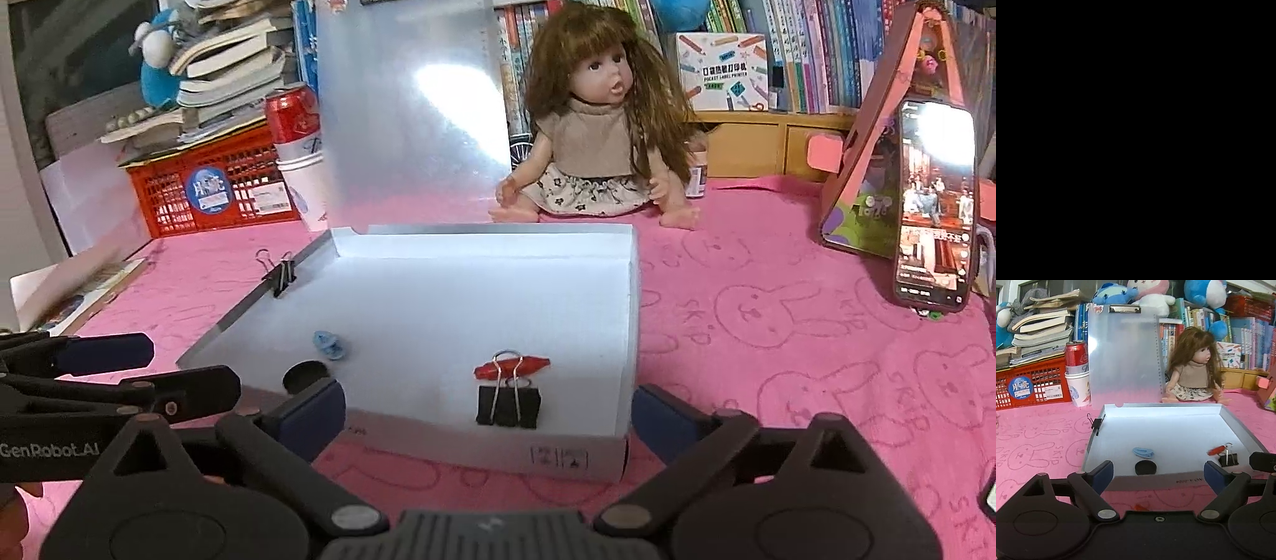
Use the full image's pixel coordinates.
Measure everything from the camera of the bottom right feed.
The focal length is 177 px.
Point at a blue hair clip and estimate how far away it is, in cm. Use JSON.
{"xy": [1143, 451], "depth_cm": 29.6}
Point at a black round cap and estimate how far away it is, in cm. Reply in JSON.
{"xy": [1145, 468], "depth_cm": 26.7}
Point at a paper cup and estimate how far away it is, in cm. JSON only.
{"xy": [1078, 389], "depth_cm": 44.6}
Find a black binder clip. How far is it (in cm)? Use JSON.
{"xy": [1228, 458], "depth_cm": 28.3}
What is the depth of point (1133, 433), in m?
0.357
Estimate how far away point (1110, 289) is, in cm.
47.1
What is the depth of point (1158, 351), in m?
0.515
